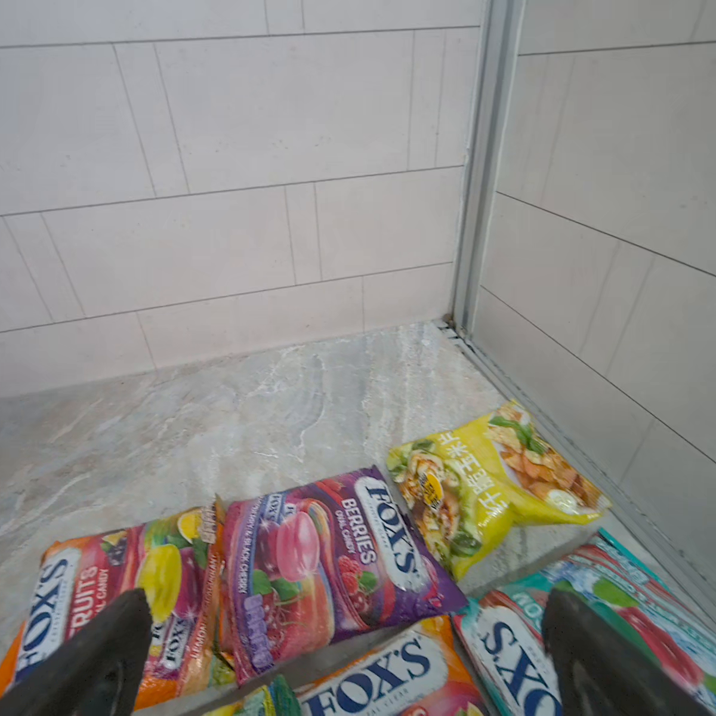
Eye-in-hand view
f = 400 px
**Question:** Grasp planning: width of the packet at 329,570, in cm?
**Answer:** 14.1 cm

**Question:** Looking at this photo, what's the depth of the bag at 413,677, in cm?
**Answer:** 23.0 cm

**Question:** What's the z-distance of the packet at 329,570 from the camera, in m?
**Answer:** 0.275 m

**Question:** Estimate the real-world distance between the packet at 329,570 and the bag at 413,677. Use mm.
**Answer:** 77 mm

